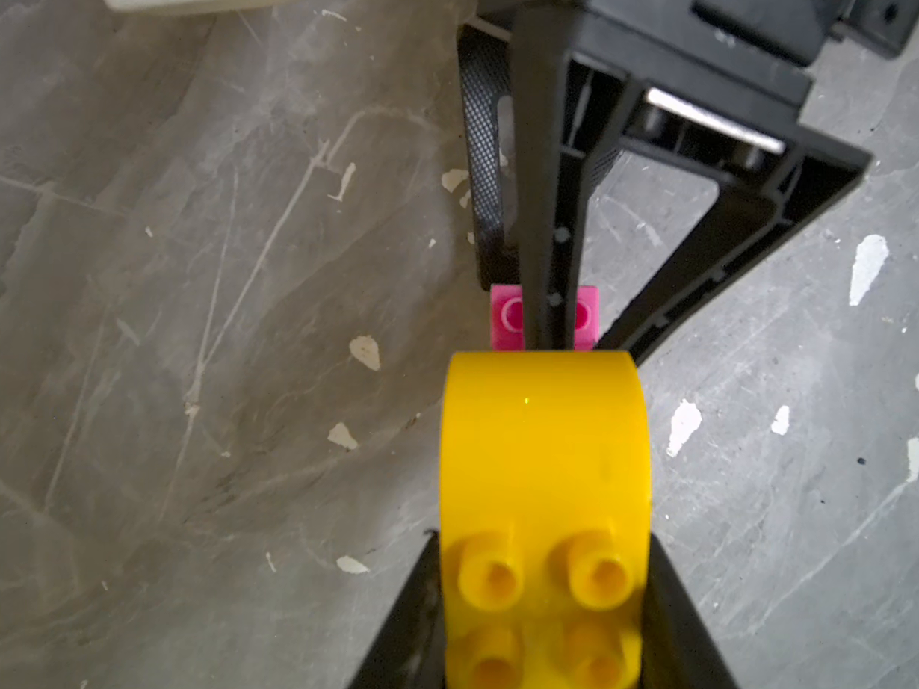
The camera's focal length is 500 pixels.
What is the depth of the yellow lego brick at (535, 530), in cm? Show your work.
Actual size ~ 3.1 cm
Edges: (441, 530), (648, 530)
Apparent size = 648 - 441 = 207 px
Depth = focal length * actual size / apparent size = 500 * 3.1 / 207 = 7.5 cm
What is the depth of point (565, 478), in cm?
7.4
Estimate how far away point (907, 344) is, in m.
0.19
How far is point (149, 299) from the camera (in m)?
0.18
